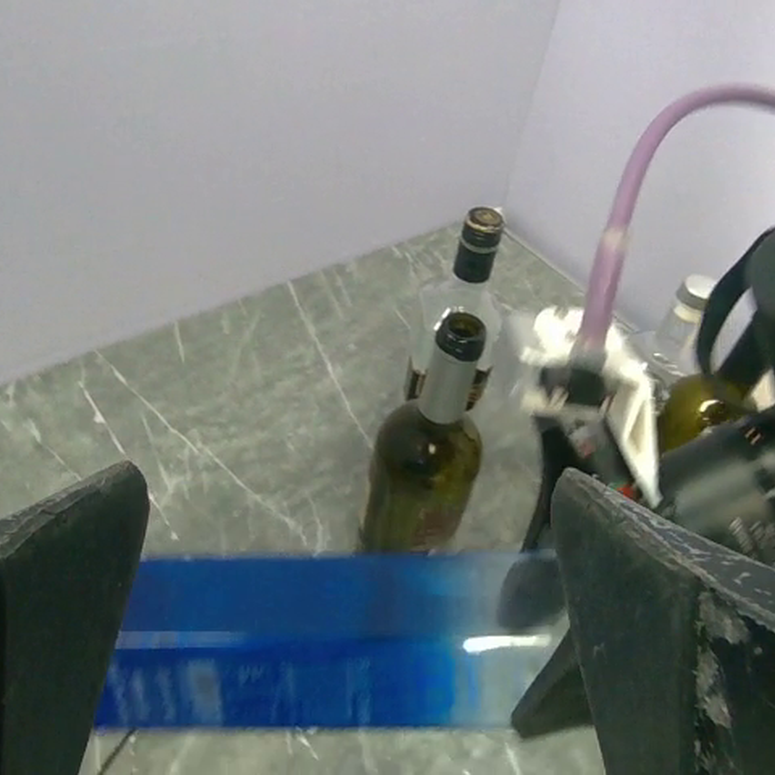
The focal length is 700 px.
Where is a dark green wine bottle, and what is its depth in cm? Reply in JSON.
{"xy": [427, 444], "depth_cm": 44.6}
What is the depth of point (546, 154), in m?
0.941
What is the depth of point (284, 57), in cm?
67.0
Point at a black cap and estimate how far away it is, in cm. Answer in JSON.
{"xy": [480, 238], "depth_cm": 49.8}
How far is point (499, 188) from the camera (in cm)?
100.7
